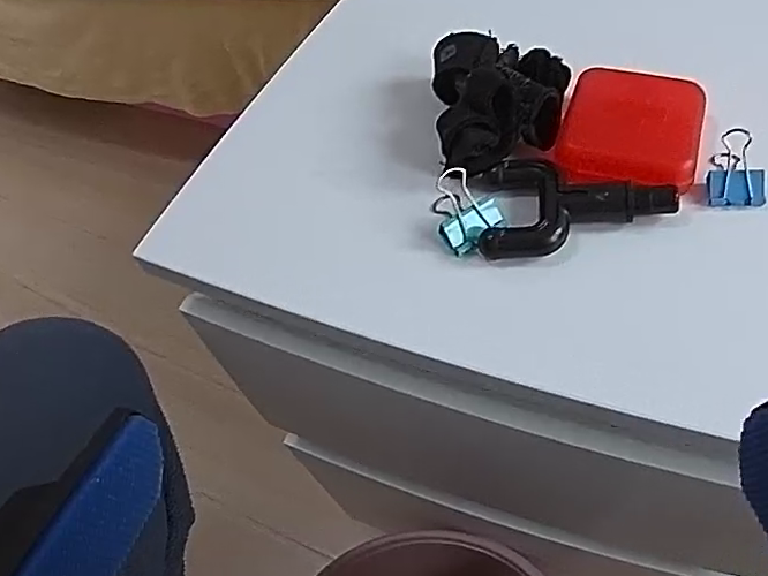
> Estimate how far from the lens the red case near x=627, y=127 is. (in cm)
29.9 cm
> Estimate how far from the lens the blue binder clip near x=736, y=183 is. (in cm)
28.6 cm
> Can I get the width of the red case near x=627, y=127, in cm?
6.1 cm
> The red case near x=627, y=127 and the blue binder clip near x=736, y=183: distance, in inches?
2.1 in
